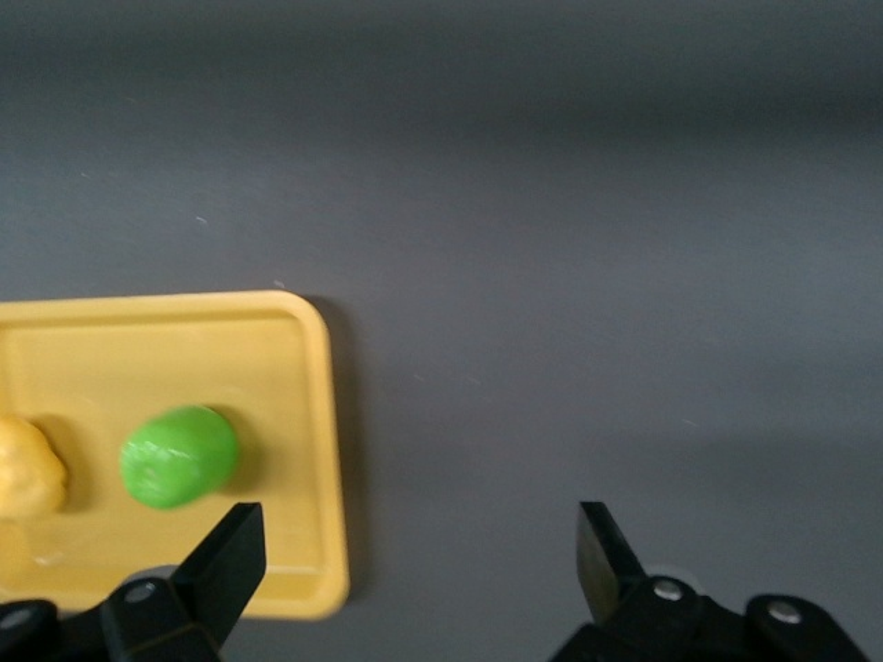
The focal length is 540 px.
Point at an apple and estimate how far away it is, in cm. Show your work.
Position in the image: (177, 455)
Endpoints: (160, 415), (197, 498)
Apparent size = √((197 - 160)² + (498 - 415)²) = 91 px
True size ≈ 6.9 cm
Distance = focal length × true size / apparent size = 540 × 6.9 / 91 = 40.9 cm
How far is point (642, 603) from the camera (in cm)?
10.1
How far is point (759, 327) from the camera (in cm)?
38.8
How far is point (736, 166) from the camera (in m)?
0.38
